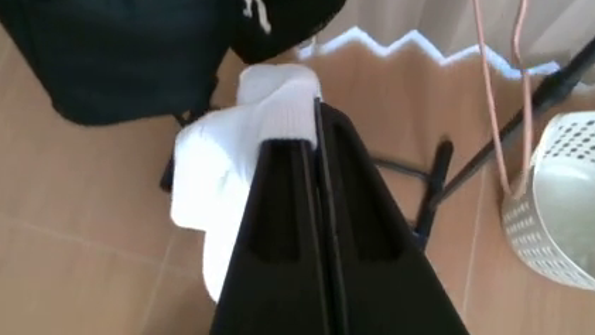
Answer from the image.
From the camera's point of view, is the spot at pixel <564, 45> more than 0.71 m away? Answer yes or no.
yes

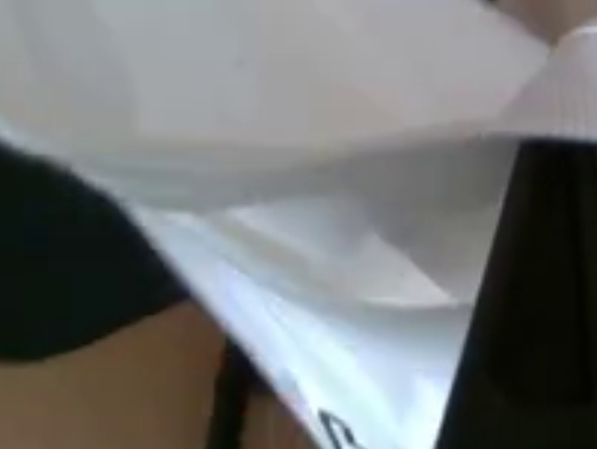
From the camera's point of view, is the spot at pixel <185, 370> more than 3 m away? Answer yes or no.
no

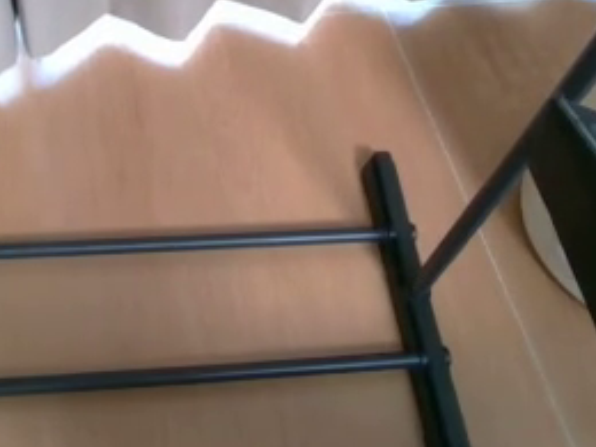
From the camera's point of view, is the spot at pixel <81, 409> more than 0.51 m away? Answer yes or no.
yes

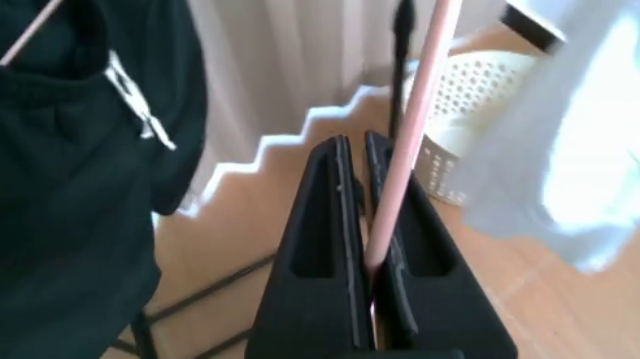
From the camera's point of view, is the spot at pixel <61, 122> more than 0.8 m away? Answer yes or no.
no

